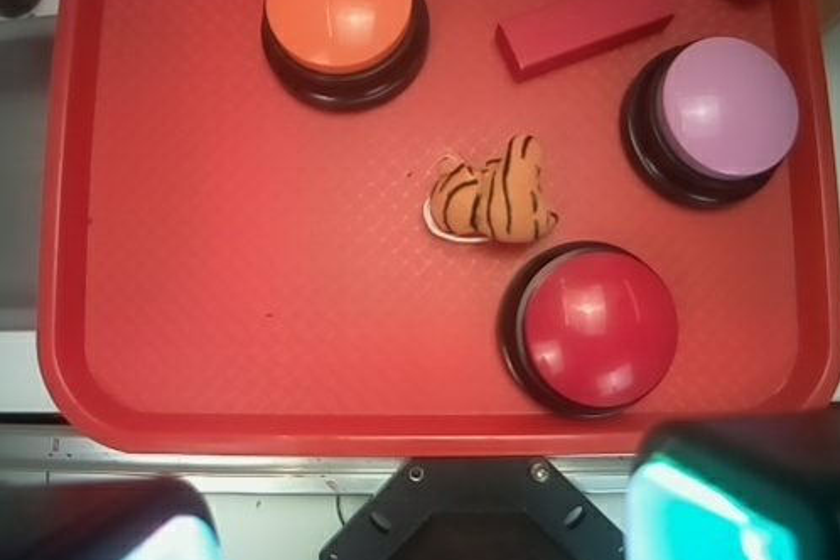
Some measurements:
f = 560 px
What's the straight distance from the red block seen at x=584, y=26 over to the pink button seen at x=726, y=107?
8.3 cm
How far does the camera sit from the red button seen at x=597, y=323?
24.8 cm
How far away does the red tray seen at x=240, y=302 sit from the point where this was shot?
28.1 cm
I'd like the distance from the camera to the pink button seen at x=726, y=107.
25.8 cm
